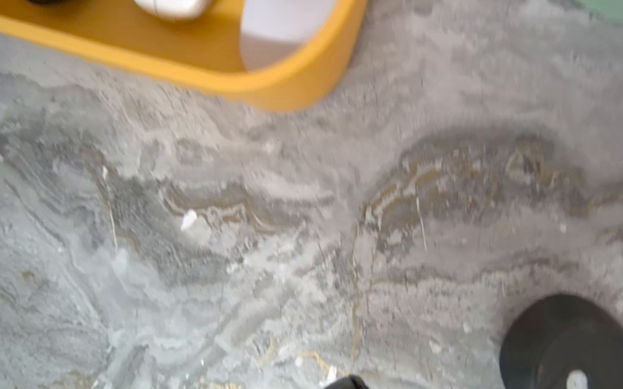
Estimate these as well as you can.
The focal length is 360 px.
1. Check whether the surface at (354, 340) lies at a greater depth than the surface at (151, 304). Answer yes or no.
No.
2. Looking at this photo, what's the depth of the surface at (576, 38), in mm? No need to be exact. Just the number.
182
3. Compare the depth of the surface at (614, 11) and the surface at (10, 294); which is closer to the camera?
surface at (614, 11)
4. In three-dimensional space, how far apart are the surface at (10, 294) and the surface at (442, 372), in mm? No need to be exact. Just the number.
276
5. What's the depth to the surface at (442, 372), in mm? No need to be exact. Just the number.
179
